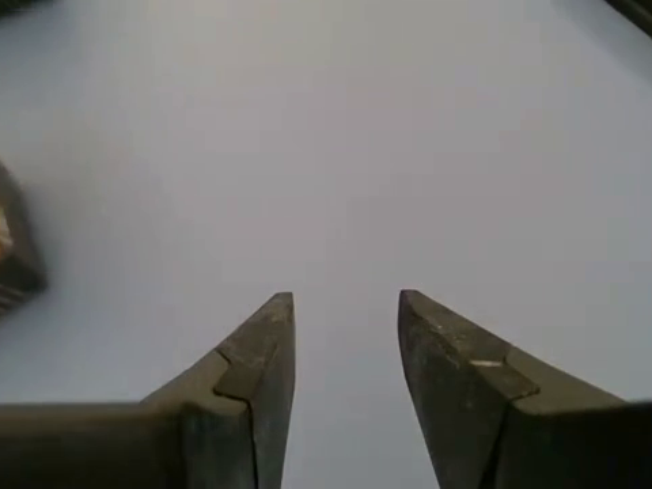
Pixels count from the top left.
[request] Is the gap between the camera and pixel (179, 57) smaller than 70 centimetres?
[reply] Yes
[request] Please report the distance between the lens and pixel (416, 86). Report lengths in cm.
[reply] 26.7
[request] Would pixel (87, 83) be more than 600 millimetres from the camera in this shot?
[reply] No
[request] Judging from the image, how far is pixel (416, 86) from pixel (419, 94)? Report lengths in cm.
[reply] 0.7
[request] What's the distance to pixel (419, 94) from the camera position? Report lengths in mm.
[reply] 264
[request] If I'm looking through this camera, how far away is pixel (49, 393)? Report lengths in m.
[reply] 0.200
